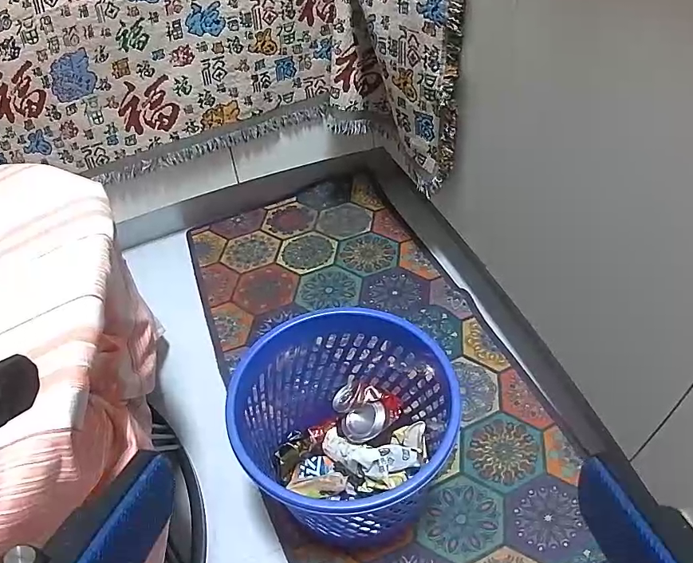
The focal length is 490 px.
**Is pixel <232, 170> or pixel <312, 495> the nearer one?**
That's pixel <312, 495>.

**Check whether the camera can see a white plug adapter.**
No.

